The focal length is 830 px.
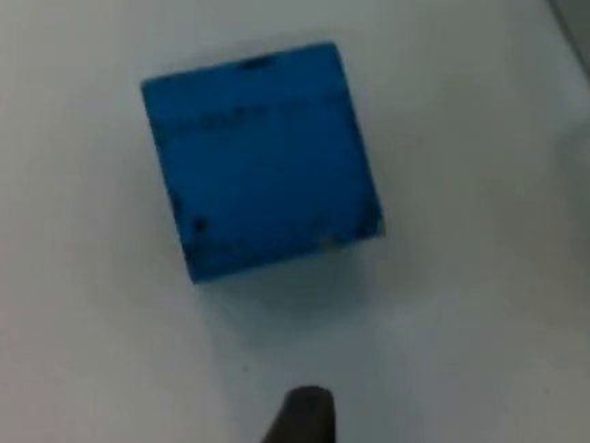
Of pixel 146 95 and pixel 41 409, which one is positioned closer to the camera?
pixel 146 95

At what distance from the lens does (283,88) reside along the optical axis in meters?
0.200

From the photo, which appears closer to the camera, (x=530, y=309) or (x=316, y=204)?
(x=316, y=204)

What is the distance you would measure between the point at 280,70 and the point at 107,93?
0.066 m

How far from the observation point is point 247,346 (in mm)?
243

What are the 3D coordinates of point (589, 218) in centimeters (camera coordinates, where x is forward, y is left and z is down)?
(25.9, -9.3, -0.1)

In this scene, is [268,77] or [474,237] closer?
[268,77]

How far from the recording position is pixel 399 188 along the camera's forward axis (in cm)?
25.2

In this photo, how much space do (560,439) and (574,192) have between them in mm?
77

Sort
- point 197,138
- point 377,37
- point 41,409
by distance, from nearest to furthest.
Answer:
point 197,138 → point 41,409 → point 377,37

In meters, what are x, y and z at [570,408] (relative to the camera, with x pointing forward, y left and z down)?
(0.253, -0.085, 0.058)

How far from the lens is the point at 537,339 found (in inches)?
10.00

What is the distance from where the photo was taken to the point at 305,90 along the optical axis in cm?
20.0

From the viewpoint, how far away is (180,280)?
0.794 feet

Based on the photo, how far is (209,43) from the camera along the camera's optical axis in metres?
0.249

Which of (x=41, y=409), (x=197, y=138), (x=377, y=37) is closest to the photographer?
(x=197, y=138)

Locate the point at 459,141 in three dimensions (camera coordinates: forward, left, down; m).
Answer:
(0.256, -0.051, -0.025)

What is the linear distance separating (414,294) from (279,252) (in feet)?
0.228

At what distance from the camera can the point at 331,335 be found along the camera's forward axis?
9.70 inches

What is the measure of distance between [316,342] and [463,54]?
0.101 m

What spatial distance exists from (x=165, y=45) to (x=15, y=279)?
7.9 centimetres

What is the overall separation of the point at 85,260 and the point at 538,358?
138mm

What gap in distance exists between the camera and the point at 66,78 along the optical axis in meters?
0.243
